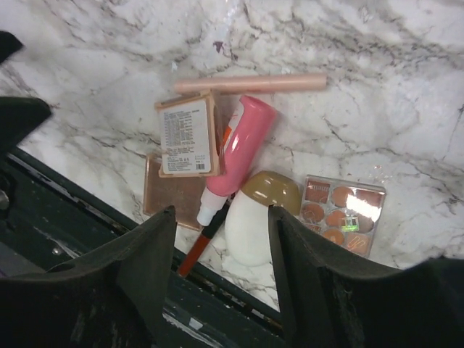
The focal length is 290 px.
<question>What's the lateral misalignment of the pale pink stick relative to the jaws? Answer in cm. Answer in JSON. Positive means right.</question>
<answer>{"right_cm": 0.8}</answer>
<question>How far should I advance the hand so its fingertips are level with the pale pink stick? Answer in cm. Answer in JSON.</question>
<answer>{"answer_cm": 13.3}</answer>
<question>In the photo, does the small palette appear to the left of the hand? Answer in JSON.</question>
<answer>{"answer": false}</answer>
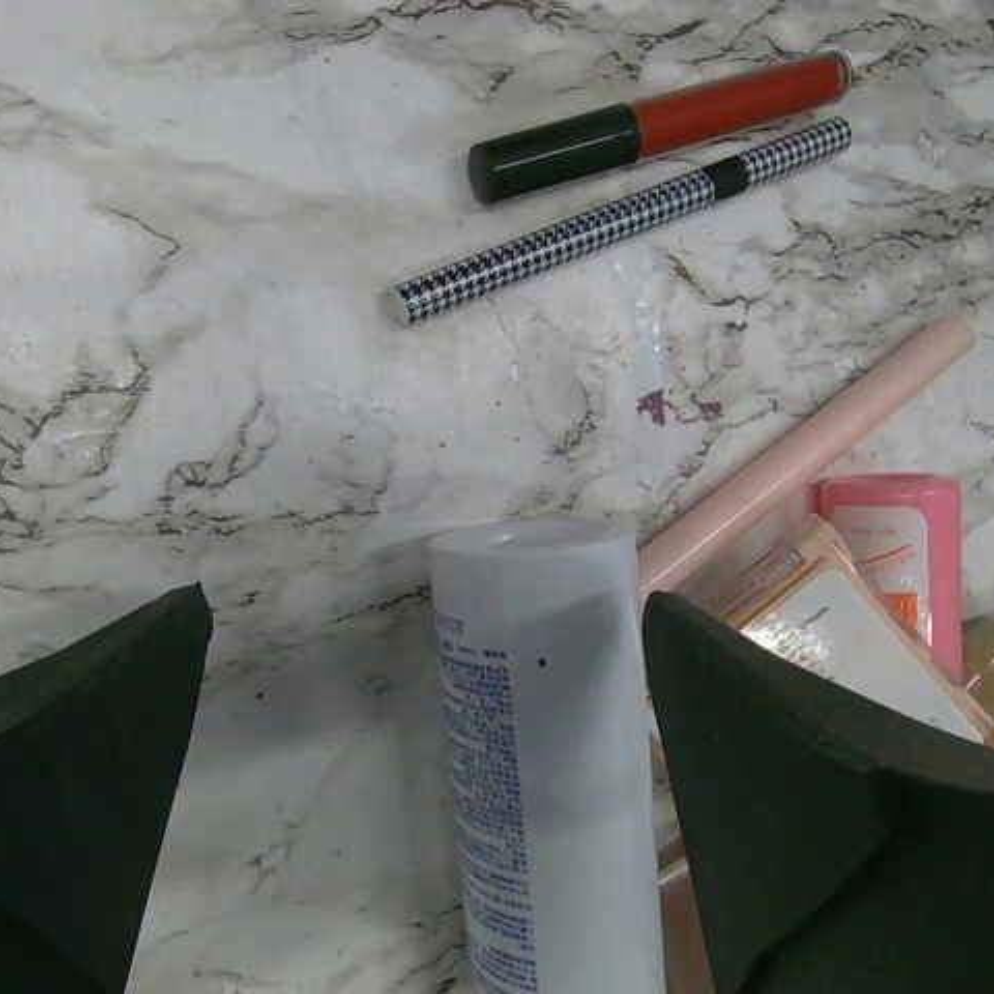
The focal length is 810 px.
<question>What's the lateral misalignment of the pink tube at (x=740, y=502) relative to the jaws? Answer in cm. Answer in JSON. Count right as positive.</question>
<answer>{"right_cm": 7.8}</answer>
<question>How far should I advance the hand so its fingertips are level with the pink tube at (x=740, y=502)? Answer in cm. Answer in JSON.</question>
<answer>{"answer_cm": 5.3}</answer>
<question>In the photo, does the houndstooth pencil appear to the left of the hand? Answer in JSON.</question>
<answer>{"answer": false}</answer>
